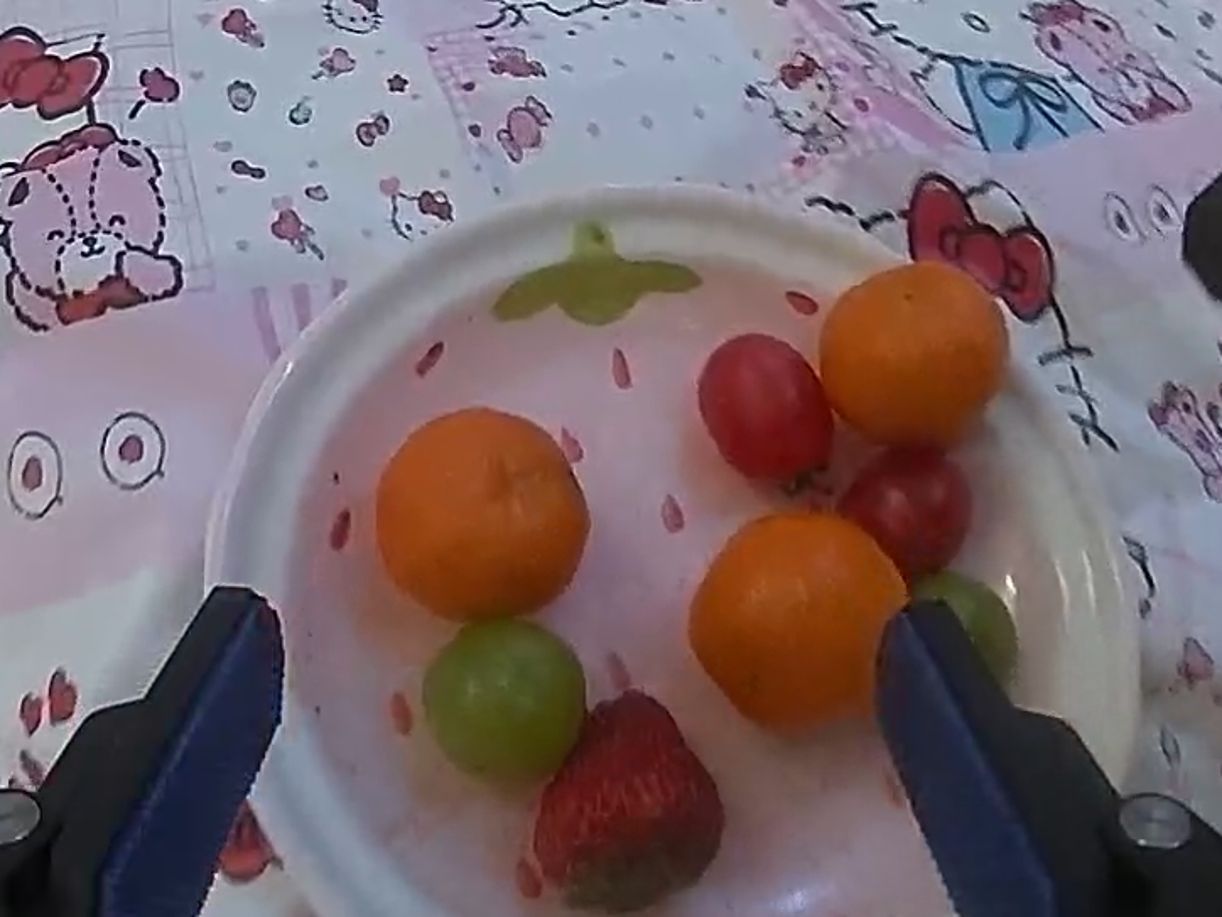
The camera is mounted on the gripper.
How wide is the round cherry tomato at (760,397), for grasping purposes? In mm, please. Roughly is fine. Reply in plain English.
I'd put it at 28 millimetres.
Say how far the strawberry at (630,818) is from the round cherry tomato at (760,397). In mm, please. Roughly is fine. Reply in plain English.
It's about 98 millimetres.
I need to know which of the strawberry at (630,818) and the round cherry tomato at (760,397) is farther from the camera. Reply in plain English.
It's the round cherry tomato.
